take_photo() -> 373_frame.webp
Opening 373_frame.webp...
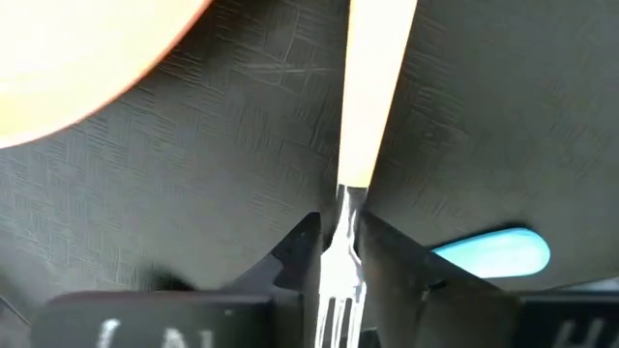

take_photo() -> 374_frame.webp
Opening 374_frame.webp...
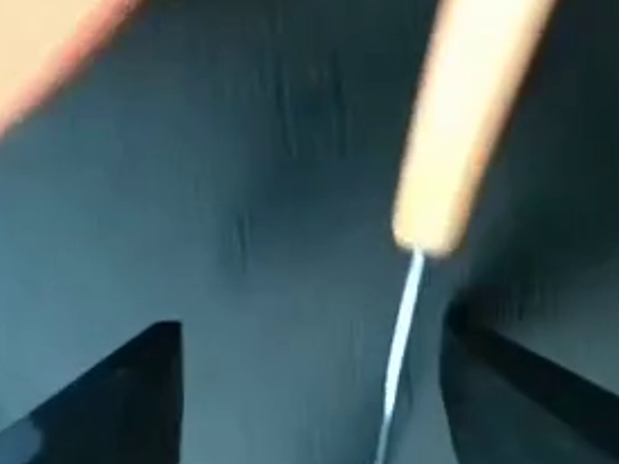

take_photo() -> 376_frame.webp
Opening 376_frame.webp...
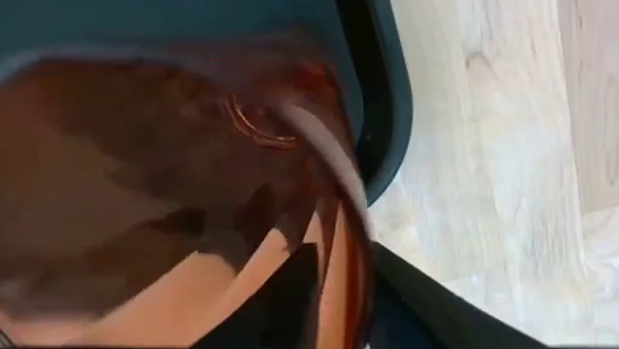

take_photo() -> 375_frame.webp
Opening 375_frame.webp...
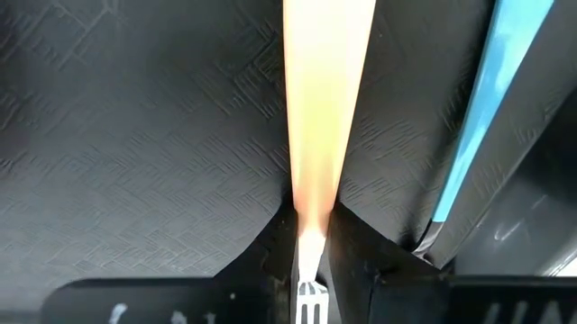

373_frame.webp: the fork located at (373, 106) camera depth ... 9 centimeters
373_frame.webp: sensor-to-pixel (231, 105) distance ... 10 centimeters
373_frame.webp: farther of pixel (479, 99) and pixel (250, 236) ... Pixel (250, 236)
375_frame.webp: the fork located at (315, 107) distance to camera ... 7 centimeters
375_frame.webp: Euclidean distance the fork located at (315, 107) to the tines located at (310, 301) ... 9 centimeters
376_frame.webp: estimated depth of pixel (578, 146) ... 23 centimeters
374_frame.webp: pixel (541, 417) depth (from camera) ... 8 centimeters
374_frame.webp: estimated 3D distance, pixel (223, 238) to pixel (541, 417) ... 5 centimeters
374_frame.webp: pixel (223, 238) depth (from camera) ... 11 centimeters
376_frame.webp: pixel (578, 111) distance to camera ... 23 centimeters
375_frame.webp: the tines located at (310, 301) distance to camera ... 13 centimeters
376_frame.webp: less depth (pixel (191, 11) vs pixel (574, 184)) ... Pixel (191, 11)
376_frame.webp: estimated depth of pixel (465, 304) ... 7 centimeters
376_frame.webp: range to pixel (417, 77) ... 22 centimeters
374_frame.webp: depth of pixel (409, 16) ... 9 centimeters
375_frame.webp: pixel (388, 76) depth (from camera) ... 8 centimeters
